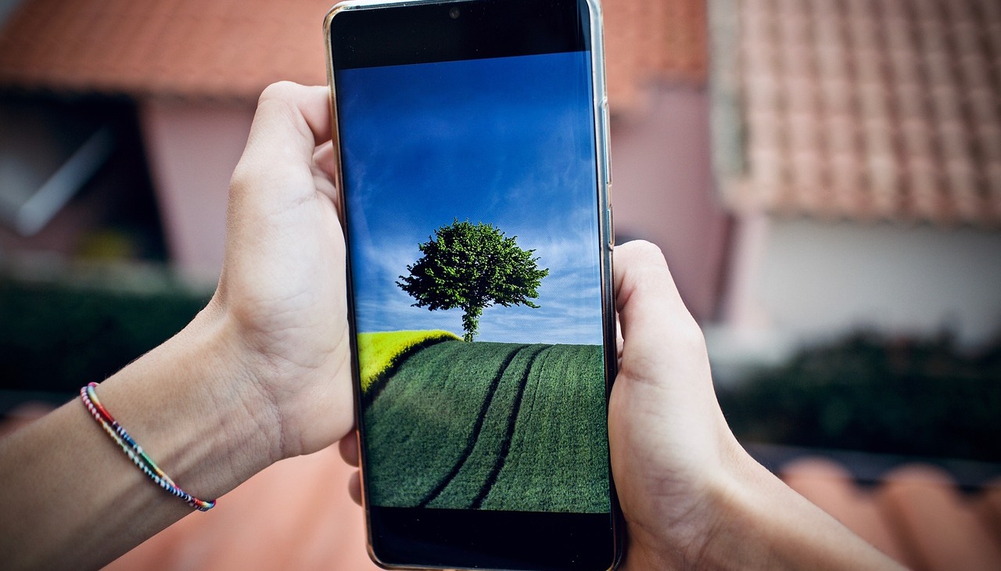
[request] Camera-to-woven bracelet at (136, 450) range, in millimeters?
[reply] Close to 207 millimeters.
